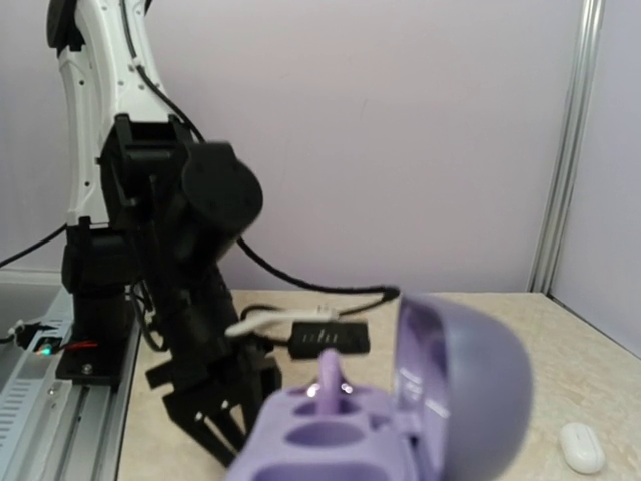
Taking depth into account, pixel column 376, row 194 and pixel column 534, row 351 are 35.4 cm apart.
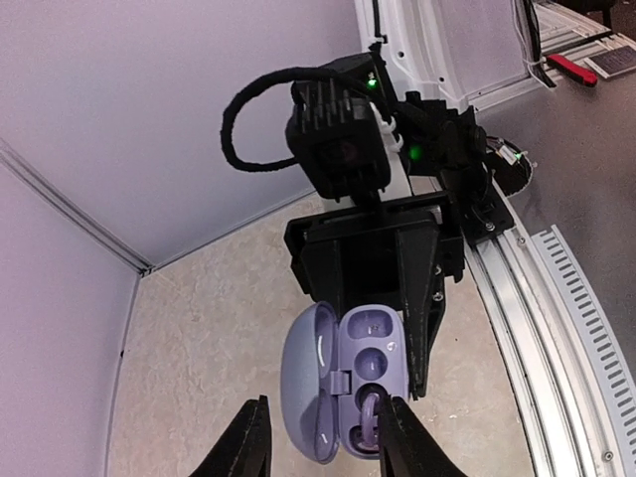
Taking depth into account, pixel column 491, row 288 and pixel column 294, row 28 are 48.4 cm apart.
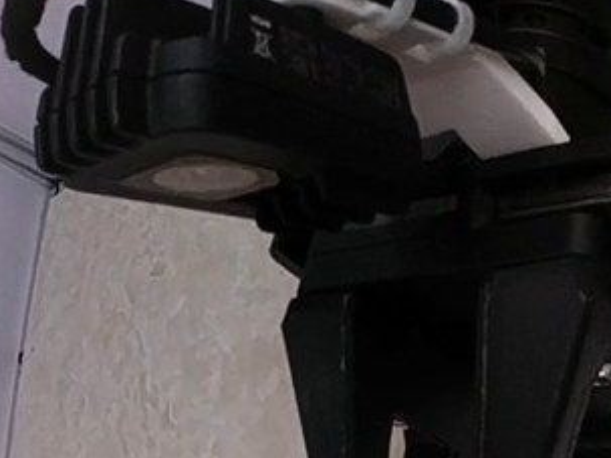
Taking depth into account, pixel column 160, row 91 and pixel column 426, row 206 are 7.6 cm apart.
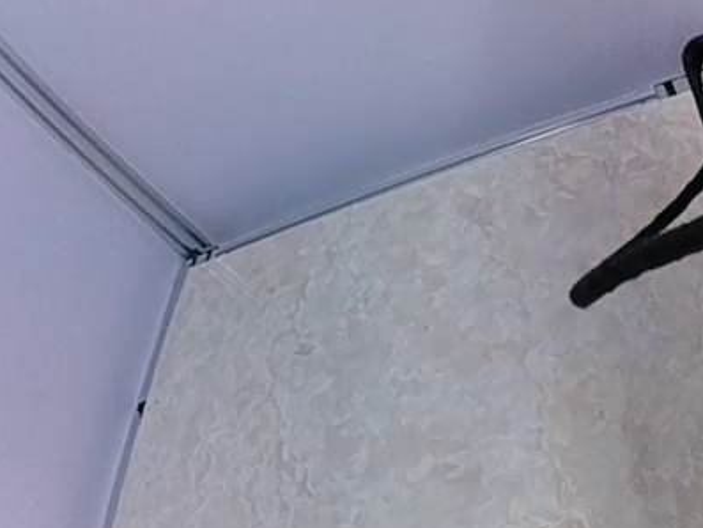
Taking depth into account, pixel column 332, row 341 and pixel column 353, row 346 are 2.8 cm apart.
